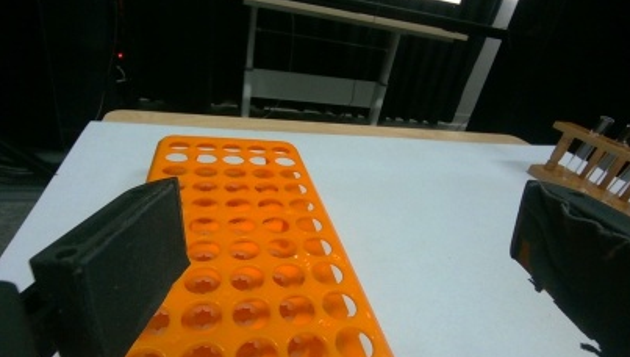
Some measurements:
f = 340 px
[INFO] the spot at pixel column 587, row 218 depth (from camera): 0.07 meters
[INFO] the spot at pixel column 132, row 97 depth value: 1.79 meters
[INFO] the spot at pixel column 587, row 218 to the spot at pixel column 132, row 97 dist: 2.05 meters
[INFO] measured depth of the spot at pixel column 110, row 74: 1.27 meters
[INFO] depth to the spot at pixel column 400, row 147: 0.51 meters
[INFO] more distant: the spot at pixel column 310, row 69 or the spot at pixel column 499, row 306: The spot at pixel column 310, row 69
